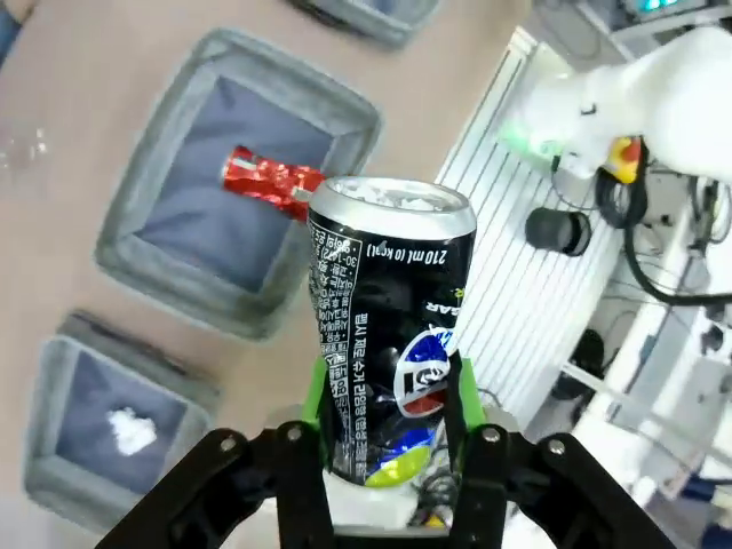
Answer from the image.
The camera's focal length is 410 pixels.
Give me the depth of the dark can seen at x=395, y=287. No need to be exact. Around 11 cm.
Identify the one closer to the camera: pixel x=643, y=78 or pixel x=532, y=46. Going with pixel x=643, y=78.
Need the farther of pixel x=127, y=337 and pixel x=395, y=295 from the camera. Pixel x=127, y=337 is further away.
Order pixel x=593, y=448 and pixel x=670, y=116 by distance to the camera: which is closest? Pretty sure it's pixel x=670, y=116.
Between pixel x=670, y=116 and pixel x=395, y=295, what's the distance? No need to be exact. Estimated: 47 cm.
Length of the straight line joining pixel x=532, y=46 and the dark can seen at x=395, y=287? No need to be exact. Somewhere around 78 cm.
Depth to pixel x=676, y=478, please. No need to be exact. I'd estimate 72 cm.
